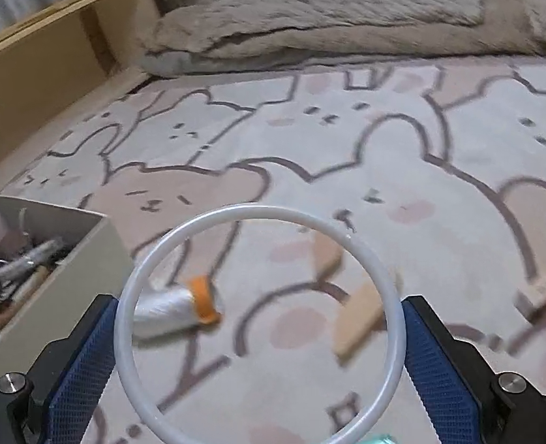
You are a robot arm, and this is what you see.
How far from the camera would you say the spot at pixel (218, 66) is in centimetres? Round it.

91 cm.

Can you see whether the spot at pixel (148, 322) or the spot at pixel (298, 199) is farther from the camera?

The spot at pixel (298, 199).

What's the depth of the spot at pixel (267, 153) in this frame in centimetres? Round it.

58 cm.

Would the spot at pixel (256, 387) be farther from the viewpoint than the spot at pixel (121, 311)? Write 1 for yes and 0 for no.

1

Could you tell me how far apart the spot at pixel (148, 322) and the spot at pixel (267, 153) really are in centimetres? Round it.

32 cm.

